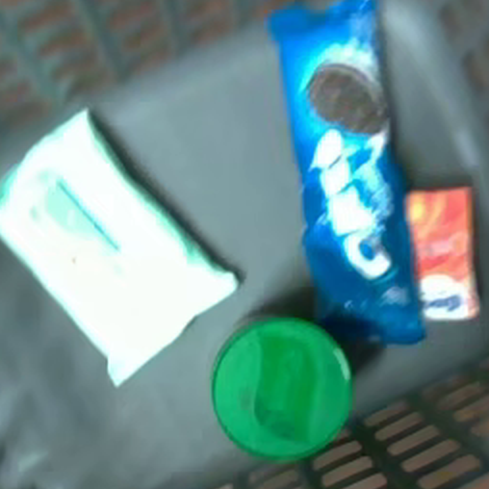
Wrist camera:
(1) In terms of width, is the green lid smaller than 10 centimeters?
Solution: yes
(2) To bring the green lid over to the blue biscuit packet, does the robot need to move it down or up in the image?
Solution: up
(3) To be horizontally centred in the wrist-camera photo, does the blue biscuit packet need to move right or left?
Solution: left
